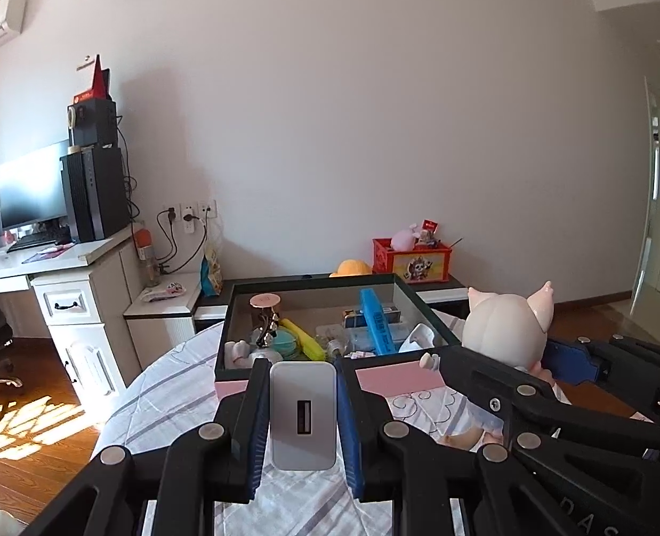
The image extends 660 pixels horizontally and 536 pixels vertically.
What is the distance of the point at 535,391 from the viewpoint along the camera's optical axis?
9.0cm

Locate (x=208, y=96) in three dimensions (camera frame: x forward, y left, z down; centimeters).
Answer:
(128.0, 53.6, -79.3)

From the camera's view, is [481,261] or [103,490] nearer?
[103,490]

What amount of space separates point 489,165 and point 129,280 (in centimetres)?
188.5

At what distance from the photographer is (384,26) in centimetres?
130.2

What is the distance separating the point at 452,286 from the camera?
146.4 centimetres

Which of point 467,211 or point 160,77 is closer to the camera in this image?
point 160,77

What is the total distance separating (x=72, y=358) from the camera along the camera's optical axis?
98.4 cm

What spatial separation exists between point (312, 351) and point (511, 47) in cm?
208.0

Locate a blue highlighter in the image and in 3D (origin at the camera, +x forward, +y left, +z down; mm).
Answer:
[377,324], at (411, -61, 72)

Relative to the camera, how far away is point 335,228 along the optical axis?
1.575 metres

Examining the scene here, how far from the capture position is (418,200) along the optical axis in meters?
1.604

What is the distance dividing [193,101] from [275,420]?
1.547 meters

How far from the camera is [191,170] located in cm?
136.9

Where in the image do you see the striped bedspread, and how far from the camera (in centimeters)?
[286,535], 19.3 centimeters

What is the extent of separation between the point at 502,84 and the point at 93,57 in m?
2.058

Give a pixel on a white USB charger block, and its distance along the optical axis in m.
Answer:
(303, 415), 0.102 m

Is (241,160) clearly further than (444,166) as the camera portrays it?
No

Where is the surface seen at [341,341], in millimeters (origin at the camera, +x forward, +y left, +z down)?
(435, -16, 98)

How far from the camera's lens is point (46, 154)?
3.432ft
